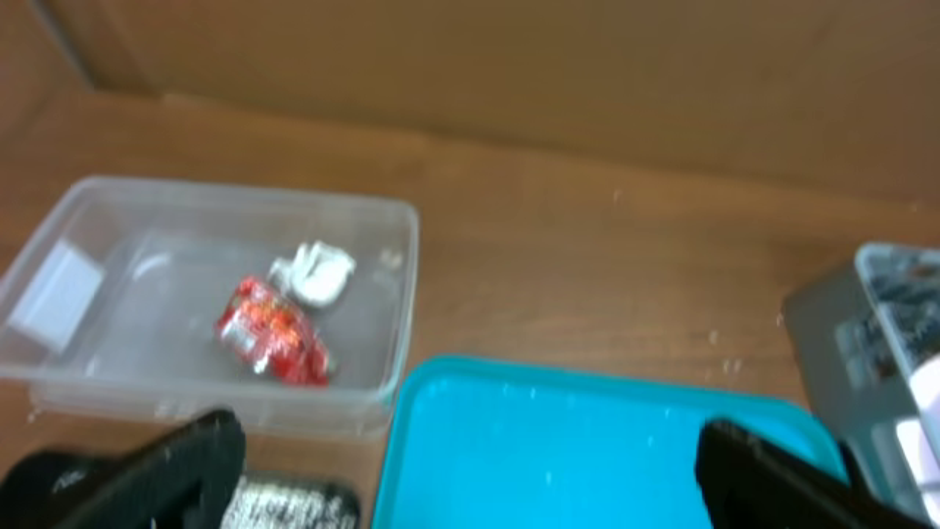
**Please estimate the real-world length of the red wrapper near <262, 325>, taking its longest visible dimension. Report lengths in m.**
0.120

**Looking at this photo, what's the depth of the red wrapper near <262, 325> in m?**
0.449

**Determine whether the red wrapper near <262, 325> is narrower than 0.1 m.**
Yes.

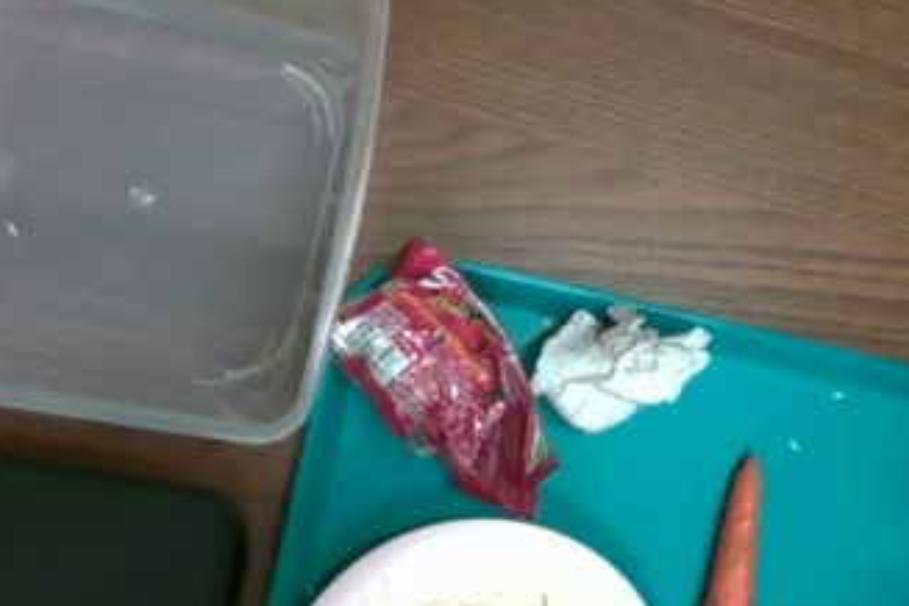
**Looking at this photo, what's the depth of the plate near <504, 574> in m?**
0.429

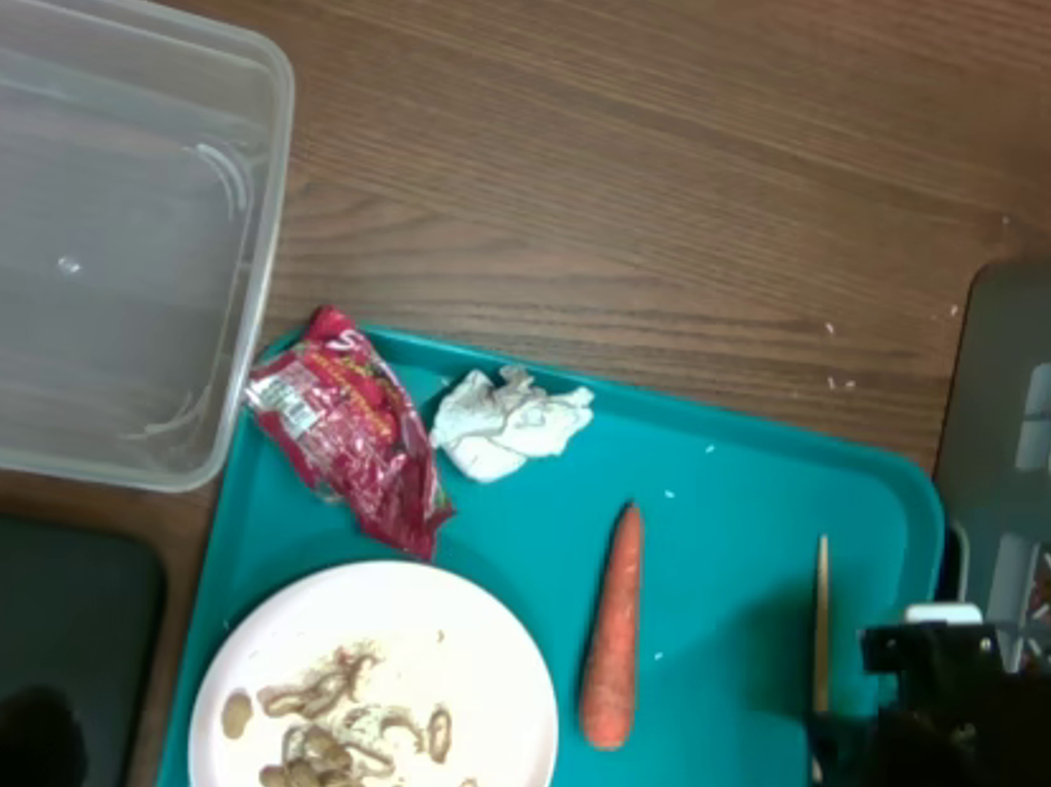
**Looking at this photo, what's the depth of the plate near <402, 610> in m?**
0.428

